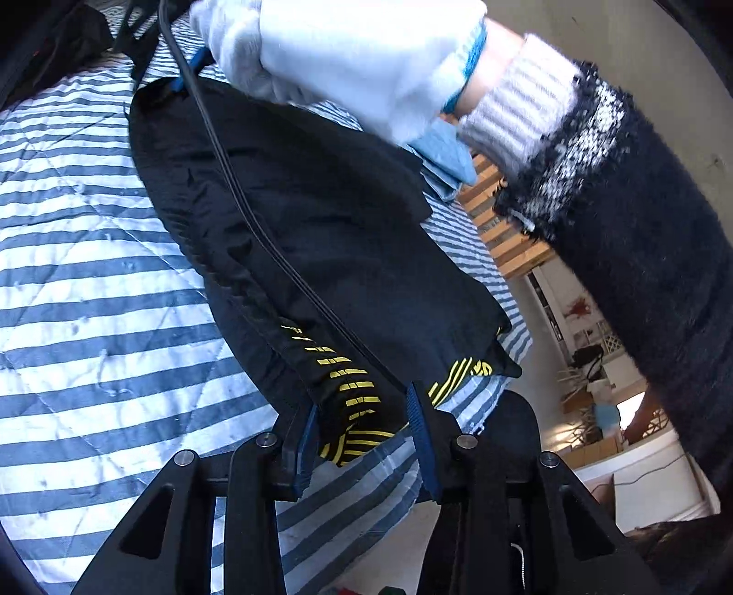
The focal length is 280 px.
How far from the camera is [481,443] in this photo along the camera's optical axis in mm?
73

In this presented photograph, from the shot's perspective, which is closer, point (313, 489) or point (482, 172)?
point (313, 489)

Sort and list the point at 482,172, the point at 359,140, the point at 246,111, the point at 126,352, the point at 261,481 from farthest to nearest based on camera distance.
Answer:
the point at 482,172 → the point at 359,140 → the point at 246,111 → the point at 126,352 → the point at 261,481

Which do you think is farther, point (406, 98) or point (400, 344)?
point (400, 344)

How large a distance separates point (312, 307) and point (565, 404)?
13.192 feet

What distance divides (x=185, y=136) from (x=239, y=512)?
0.793 feet

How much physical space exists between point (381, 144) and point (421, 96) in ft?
1.284

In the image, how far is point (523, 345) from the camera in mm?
530

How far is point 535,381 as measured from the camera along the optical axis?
2.540 m

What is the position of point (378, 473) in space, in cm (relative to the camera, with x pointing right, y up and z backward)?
(0.7, -10.3, -15.9)

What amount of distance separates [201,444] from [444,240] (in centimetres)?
45.6

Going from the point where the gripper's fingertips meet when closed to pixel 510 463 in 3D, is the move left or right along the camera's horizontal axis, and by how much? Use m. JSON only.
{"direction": "right", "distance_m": 0.041}

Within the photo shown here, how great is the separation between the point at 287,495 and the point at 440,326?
8.93 inches

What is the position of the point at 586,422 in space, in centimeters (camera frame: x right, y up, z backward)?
(282.3, -143.5, -262.2)

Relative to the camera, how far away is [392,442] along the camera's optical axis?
180 mm

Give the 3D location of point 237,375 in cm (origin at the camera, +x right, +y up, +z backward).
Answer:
(-6.9, -3.4, -13.4)

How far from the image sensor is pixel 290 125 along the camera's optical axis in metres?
0.253

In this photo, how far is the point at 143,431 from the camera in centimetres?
8.7

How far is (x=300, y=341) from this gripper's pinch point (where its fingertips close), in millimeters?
42

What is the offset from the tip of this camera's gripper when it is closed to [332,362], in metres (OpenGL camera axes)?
(-0.018, 0.008, -0.014)

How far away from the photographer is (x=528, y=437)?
305mm

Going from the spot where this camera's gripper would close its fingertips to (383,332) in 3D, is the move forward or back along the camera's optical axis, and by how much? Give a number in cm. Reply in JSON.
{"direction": "forward", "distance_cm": 8.1}

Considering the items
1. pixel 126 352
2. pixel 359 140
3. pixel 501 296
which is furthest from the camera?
pixel 501 296

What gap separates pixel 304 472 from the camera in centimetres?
7.1

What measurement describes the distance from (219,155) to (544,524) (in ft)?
0.856

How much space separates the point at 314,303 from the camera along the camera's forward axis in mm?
173

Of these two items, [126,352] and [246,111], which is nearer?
[126,352]
